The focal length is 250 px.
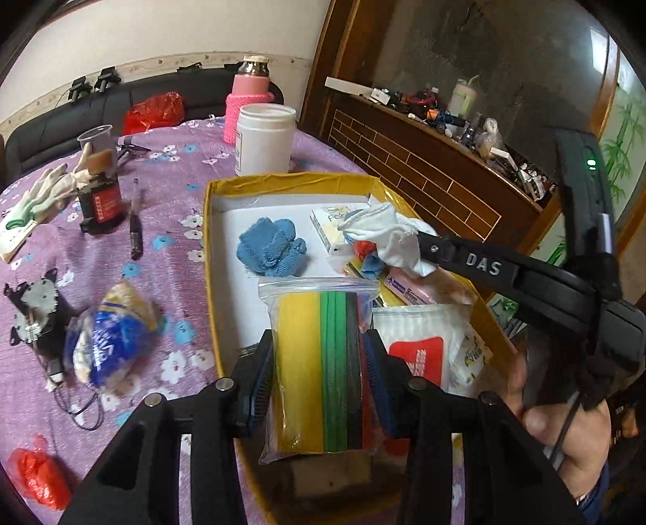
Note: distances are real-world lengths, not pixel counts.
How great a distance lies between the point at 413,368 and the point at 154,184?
0.392 meters

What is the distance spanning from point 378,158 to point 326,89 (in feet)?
2.188

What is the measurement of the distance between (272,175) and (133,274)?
7.51 inches

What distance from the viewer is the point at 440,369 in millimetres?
129

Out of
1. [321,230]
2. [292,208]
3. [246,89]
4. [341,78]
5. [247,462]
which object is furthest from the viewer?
[341,78]

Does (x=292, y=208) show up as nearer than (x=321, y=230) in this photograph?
No

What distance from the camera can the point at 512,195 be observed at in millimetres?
579

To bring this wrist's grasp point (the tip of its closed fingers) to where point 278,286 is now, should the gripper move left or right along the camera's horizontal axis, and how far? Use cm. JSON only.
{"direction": "left", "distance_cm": 2.3}

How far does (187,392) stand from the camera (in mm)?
141

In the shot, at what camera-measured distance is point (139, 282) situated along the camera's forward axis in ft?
0.619

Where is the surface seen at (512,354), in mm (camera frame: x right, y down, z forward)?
(184, 80, 177)

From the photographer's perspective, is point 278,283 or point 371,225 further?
point 371,225

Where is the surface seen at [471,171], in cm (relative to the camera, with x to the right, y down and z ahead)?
(49.2, -33.0, 66.2)

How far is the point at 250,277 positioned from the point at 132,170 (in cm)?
32.9

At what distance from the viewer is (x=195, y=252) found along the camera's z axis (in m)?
0.228

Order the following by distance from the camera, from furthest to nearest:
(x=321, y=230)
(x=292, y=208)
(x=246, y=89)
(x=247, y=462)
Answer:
1. (x=246, y=89)
2. (x=292, y=208)
3. (x=321, y=230)
4. (x=247, y=462)

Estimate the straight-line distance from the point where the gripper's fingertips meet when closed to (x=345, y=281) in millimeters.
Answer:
32

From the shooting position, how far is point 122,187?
0.890 feet

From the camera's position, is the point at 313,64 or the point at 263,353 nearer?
the point at 263,353

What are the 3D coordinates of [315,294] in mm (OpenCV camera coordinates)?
(-3, 11, 122)

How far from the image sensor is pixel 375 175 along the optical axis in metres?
0.994

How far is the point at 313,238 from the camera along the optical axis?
0.273 metres

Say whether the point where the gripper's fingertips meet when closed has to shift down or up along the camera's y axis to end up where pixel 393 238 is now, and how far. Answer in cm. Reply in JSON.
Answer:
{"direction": "up", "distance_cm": 5.8}

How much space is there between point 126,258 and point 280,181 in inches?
7.83

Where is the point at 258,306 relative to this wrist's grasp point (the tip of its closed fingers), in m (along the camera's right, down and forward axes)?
(-0.054, -0.005, 0.074)

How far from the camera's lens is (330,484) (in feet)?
0.310

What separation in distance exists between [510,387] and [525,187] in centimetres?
76.7
